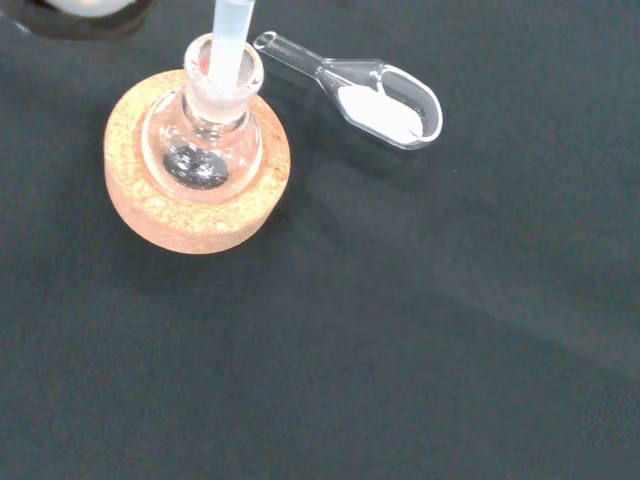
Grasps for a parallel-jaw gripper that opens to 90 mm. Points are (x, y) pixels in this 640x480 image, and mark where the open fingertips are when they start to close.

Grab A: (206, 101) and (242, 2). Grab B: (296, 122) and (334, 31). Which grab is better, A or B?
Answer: B

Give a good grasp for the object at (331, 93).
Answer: [[311, 105], [330, 52]]

